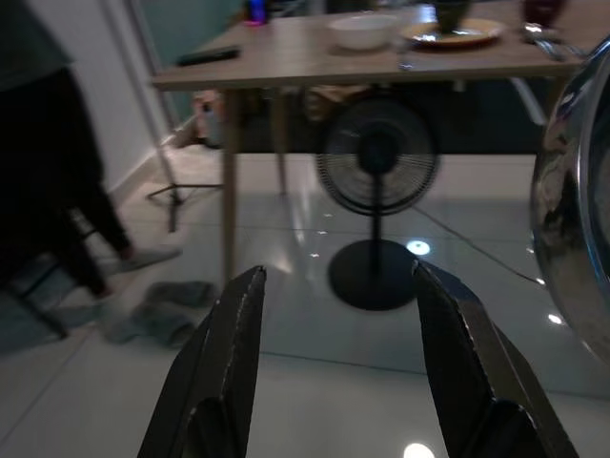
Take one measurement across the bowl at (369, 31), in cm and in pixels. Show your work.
Actual size ≈ 13.7 cm
Edges: (332, 35), (395, 30)
Size in the image = √((395 - 332)² + (35 - 30)²) = 63 px
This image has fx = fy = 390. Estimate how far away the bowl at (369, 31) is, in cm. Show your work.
Distance = focal length × actual size / size in the image = 390 × 13.7 / 63 = 84.8 cm
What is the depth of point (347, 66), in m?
0.785
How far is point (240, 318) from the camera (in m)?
0.079
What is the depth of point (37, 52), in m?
0.925
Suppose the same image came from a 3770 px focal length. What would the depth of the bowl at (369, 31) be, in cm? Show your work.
Distance = focal length × actual size / size in the image = 3770 × 13.7 / 63 = 819.8 cm
